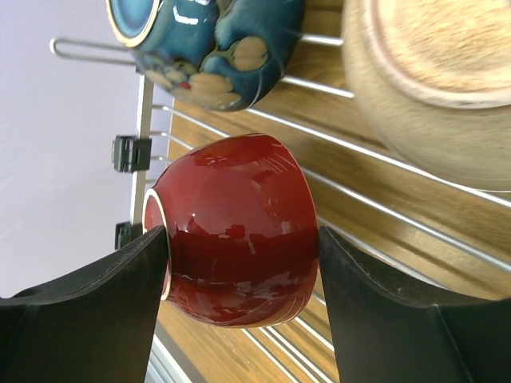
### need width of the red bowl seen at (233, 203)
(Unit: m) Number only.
0.067

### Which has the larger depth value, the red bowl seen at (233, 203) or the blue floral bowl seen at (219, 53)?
blue floral bowl

